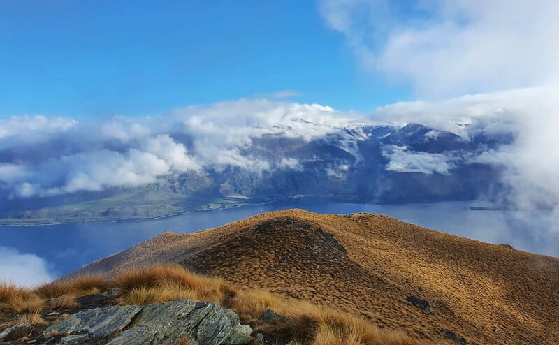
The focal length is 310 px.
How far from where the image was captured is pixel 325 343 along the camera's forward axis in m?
6.37

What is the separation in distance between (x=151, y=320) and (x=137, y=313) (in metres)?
0.70

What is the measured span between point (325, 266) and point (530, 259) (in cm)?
2641

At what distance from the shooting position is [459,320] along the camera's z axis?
1659 cm

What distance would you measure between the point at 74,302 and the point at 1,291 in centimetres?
221

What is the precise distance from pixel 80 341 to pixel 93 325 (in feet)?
2.19

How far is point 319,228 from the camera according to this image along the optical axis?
926 inches

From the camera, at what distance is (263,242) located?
2067 centimetres

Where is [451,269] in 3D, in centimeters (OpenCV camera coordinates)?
(1385, 787, 2523)

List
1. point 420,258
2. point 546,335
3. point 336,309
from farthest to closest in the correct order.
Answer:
point 420,258
point 546,335
point 336,309

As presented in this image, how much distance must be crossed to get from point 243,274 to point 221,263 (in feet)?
7.64

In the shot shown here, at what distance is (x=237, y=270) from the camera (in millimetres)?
17344

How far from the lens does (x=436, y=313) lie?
1653 centimetres

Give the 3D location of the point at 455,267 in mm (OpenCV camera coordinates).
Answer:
(14617, 7902, 25891)

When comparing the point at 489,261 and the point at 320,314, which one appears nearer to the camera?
the point at 320,314

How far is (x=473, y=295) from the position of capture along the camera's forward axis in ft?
71.6

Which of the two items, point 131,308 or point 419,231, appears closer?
point 131,308

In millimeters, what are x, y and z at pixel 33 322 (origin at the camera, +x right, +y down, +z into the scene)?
(-5554, 3389, 7066)

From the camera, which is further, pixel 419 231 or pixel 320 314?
pixel 419 231

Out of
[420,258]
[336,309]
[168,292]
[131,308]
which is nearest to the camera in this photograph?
[131,308]

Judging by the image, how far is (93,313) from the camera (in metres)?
7.62

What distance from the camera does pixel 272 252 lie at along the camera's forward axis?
19594 millimetres

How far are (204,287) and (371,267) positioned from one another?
12653 millimetres
